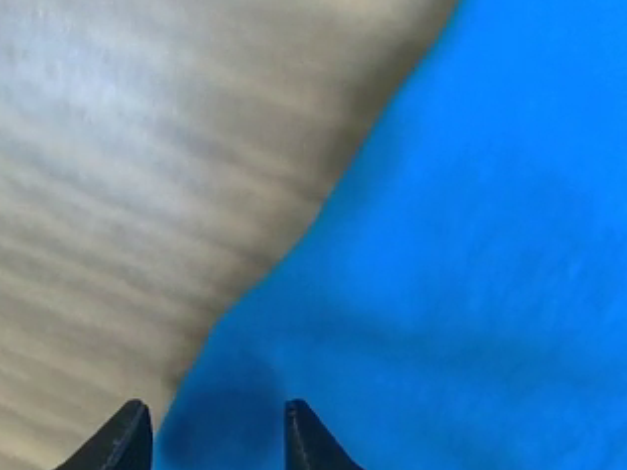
- Estimate the distance between the camera and point (203, 443). Report lengths in centimeters.
- Its depth is about 15.7 centimeters.
- How much distance separates the camera from point (566, 117) (centimeters)?
- I'd estimate 13.4 centimeters.
- depth of point (449, 365)
Report lengths in centimeters.
- About 15.1 centimeters.
- Tell me the distance from the viewpoint to point (368, 159). Report lengths in centimeters.
- 13.9 centimeters.
- How far from the camera would you say point (536, 340) is (centimeters)?
- It's about 14.7 centimeters away.
- Point (368, 159) to point (203, 443), how far (centimeters)?
- About 6.7 centimeters.
- Quick check: how far is point (449, 365) from point (536, 340) (centimeters)?
- Estimated: 1.7 centimeters.
- If I'm looking through this camera, how far away is point (60, 280) (centimeters)?
- I'd estimate 15.2 centimeters.
